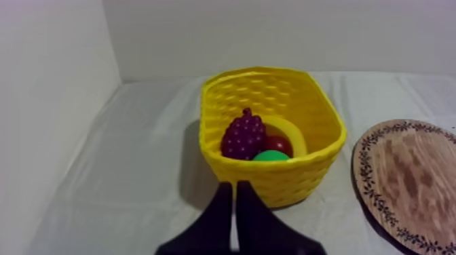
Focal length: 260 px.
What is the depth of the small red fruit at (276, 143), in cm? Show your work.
Real size ≈ 4.3 cm
Endpoints: (265, 140), (292, 148)
Size in pixels = √((292 - 265)² + (148 - 140)²) = 28 px
Depth = focal length · real size / size in pixels = 260 · 4.3 / 28 = 39.9 cm
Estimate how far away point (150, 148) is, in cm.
48.2
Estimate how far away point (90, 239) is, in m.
0.324
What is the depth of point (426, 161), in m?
0.360
